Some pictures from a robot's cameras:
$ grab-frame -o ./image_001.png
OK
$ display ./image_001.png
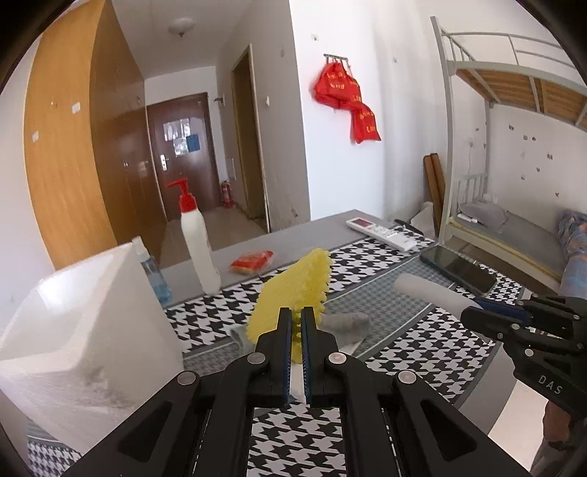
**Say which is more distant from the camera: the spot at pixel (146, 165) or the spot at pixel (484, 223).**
The spot at pixel (146, 165)

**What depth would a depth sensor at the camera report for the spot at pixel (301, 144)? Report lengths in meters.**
Roughly 1.32m

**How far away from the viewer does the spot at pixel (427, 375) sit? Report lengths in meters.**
Roughly 0.20m

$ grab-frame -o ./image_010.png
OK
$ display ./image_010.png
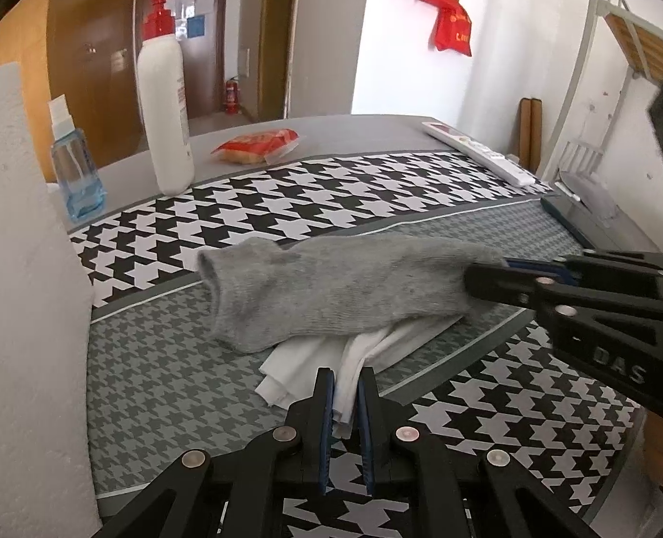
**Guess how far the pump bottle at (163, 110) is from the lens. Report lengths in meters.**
Roughly 0.18m

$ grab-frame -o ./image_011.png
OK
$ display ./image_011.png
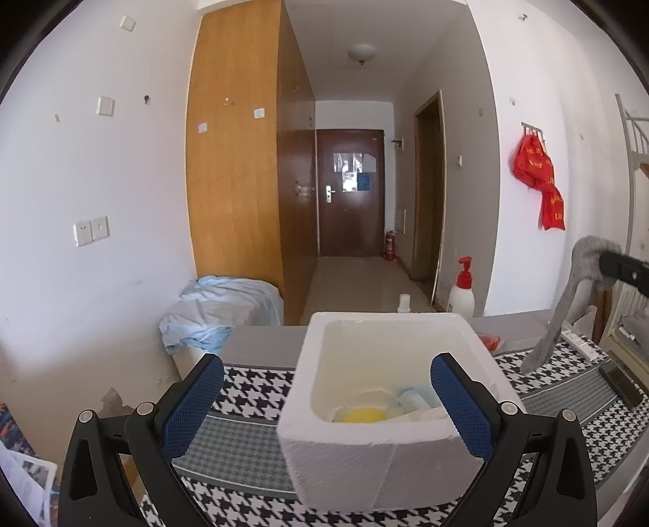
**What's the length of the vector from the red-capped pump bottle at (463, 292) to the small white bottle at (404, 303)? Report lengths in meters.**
Roughly 0.11m

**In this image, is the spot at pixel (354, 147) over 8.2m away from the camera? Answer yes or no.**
No

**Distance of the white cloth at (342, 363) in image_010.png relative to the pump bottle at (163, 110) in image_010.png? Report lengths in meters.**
Roughly 0.23m

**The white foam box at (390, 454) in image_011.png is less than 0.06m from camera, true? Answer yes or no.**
No

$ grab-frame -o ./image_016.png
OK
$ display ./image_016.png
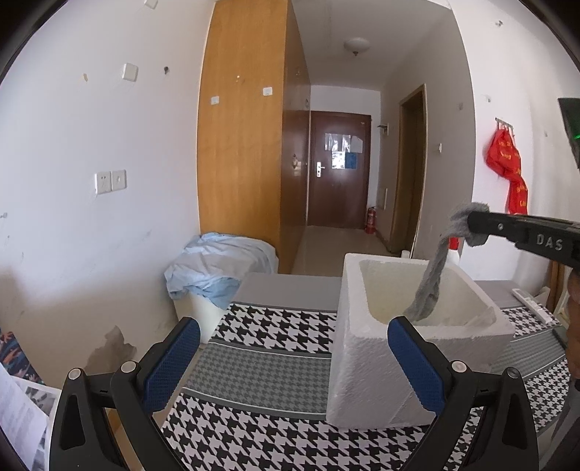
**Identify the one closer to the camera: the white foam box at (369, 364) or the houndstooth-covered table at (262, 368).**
The white foam box

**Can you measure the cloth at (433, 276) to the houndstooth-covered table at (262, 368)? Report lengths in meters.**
Roughly 0.27m

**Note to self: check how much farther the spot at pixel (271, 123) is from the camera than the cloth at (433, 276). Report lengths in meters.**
Roughly 1.12m

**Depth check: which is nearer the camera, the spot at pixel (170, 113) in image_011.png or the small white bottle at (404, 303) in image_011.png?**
The small white bottle at (404, 303) in image_011.png

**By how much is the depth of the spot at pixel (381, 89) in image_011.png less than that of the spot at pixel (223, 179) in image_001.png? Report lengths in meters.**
0.91m

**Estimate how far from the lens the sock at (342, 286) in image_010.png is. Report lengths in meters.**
Roughly 0.15m

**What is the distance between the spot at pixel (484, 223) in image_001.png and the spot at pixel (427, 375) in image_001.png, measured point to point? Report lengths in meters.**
Roughly 1.45m

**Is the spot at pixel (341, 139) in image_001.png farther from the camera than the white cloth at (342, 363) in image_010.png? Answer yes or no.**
Yes

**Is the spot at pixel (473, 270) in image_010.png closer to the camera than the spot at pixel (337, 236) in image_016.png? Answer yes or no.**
Yes

